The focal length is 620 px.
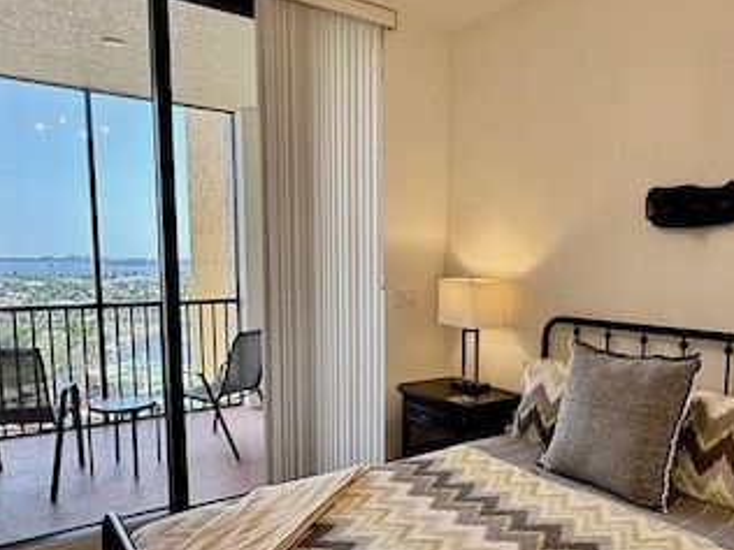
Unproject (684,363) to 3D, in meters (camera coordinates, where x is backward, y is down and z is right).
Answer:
(-1.98, 0.30, 1.07)

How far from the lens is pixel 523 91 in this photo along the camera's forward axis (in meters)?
3.15

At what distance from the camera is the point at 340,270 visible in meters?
3.34

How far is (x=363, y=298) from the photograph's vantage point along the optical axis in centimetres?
341

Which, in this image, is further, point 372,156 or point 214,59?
point 214,59

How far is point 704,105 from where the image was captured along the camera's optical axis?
2338 millimetres

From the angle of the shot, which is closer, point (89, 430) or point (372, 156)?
point (372, 156)

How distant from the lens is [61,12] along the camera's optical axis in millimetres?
3661

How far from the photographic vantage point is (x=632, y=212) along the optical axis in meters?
2.60

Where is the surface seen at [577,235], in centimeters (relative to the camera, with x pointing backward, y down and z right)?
(-286, -17, 99)

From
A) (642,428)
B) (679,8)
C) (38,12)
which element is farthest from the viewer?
(38,12)

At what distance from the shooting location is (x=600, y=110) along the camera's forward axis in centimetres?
275

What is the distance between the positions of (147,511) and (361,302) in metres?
1.58

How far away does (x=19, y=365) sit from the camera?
3722 millimetres

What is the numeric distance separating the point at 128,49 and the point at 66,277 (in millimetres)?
1665

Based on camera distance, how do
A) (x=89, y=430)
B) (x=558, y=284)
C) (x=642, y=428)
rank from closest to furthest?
(x=642, y=428) → (x=558, y=284) → (x=89, y=430)

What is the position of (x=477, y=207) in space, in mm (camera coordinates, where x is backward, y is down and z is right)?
(-3441, -355, 625)

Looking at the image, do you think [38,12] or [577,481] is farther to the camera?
[38,12]

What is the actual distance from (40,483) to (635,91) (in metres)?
3.86

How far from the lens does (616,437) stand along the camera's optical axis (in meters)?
1.95

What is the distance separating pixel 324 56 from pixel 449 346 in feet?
5.62

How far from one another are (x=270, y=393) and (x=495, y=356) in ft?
3.97

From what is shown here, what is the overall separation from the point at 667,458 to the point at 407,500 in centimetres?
84
